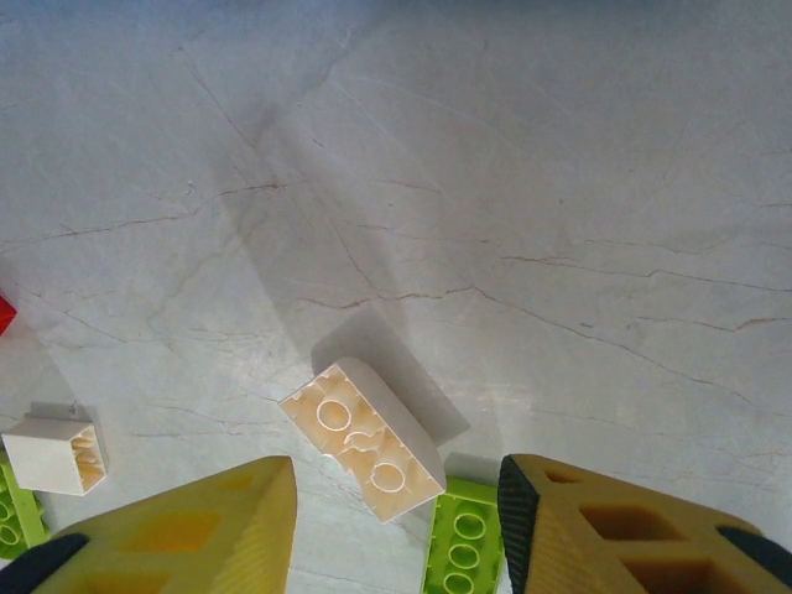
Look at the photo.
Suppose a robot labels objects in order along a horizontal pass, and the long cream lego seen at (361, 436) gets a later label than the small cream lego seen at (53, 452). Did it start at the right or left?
left

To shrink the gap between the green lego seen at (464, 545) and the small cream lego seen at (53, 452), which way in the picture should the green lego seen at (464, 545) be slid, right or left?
left

